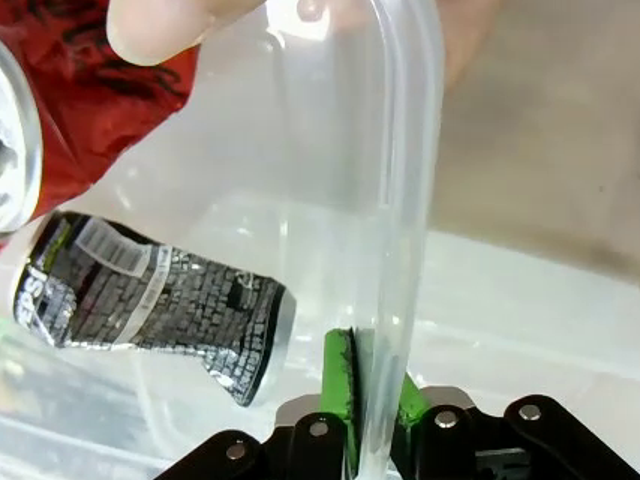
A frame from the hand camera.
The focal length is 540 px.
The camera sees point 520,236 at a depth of 311 mm.
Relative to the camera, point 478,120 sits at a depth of 274 mm.
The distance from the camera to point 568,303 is 275 mm.
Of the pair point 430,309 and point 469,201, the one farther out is point 469,201.
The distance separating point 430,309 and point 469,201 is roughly 83 mm.
